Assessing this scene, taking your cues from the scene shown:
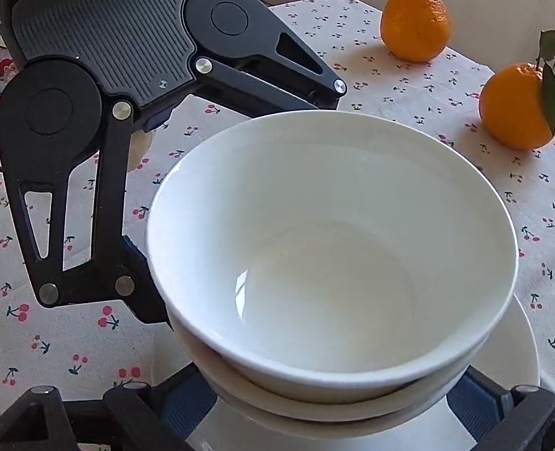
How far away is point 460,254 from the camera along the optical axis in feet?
0.41

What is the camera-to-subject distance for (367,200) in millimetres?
153

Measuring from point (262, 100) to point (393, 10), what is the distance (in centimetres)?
32.0

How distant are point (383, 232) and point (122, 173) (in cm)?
10.2

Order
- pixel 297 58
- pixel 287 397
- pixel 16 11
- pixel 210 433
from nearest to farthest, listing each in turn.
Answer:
pixel 287 397, pixel 16 11, pixel 210 433, pixel 297 58

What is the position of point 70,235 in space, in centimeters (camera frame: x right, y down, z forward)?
(-14.7, 0.4, 28.0)

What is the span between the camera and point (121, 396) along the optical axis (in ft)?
0.29

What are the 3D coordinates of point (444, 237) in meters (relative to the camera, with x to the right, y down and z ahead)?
(0.054, 0.003, 0.132)

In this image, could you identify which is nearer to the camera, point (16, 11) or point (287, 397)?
point (287, 397)

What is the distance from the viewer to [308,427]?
0.10 meters

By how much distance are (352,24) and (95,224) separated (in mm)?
478

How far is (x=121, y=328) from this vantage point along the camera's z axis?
0.24 meters

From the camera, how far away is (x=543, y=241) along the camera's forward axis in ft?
0.92

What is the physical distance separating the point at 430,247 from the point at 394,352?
0.04 m

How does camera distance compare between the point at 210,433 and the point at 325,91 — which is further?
the point at 325,91

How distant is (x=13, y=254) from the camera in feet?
0.90

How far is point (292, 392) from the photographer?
8.9cm

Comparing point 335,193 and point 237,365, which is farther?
point 335,193

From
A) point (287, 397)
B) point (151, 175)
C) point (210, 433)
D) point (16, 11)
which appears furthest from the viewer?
point (151, 175)

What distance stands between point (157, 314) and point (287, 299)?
57 mm

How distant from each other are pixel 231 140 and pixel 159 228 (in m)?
0.04

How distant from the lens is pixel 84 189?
31.0 centimetres

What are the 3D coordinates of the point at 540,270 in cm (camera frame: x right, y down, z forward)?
(18.5, 2.9, 26.1)
